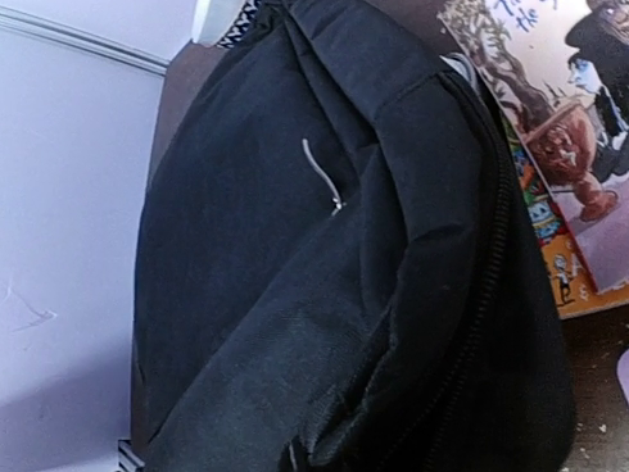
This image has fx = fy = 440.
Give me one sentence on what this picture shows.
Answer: A black fabric bag sits on a dark brown surface against a pale wall, with colourful illustrated books to its right.
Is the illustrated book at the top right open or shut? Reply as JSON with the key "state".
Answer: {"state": "shut"}
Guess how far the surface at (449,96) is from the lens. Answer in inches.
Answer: 5.8 inches
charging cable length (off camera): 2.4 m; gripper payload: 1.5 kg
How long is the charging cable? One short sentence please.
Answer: The charging cable is 2.4 m long.
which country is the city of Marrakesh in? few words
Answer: It's in Morocco
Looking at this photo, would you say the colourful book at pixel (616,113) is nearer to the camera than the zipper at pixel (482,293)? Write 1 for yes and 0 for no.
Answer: 0
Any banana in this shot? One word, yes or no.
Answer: No
